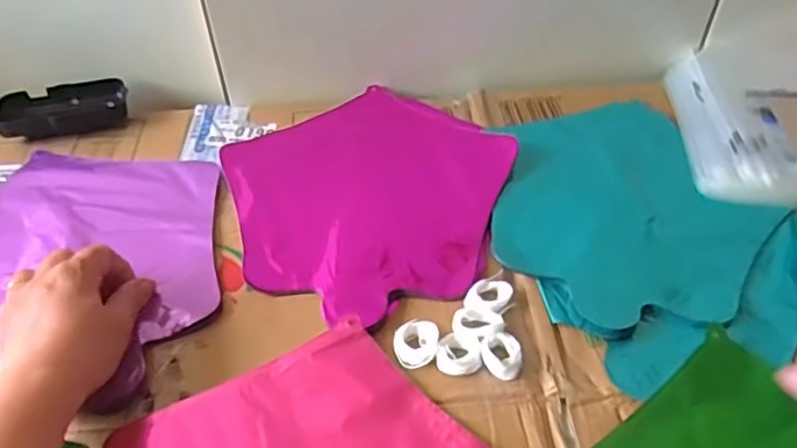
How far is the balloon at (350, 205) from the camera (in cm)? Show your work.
Opposite edges: (220, 153), (518, 153)
True span ≈ 23.6 cm
Span in pixels = 518 - 220 = 298 px
Focal length ≈ 670 px
Depth = focal length * true span / span in pixels = 670 * 23.6 / 298 = 53.1 cm
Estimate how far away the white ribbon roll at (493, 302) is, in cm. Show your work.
Opposite edges: (465, 296), (513, 296)
True span ≈ 3.2 cm
Span in pixels = 513 - 465 = 48 px
Depth = focal length * true span / span in pixels = 670 * 3.2 / 48 = 44.7 cm
